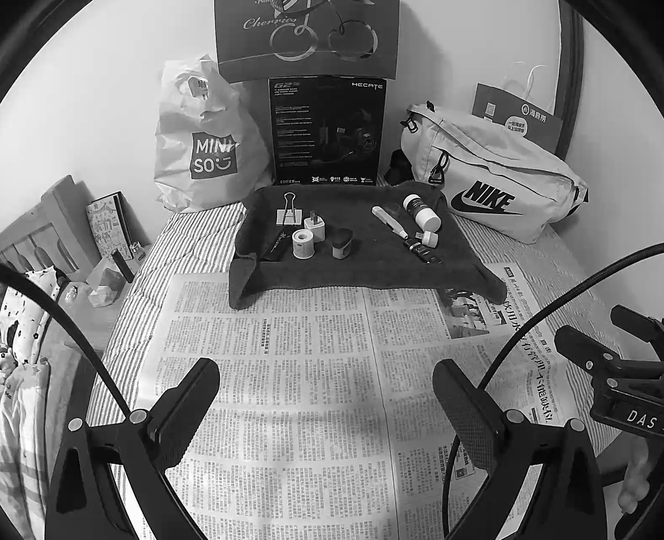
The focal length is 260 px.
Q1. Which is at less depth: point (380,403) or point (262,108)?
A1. point (380,403)

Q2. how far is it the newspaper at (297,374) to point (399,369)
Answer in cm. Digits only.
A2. 11

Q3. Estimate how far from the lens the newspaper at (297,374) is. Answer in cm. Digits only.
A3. 25

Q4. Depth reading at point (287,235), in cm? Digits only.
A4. 38

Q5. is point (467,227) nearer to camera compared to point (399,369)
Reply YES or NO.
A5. NO.

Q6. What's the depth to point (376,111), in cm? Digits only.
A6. 42

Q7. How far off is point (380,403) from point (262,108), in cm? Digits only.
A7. 52

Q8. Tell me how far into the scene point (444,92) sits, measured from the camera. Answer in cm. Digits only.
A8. 46

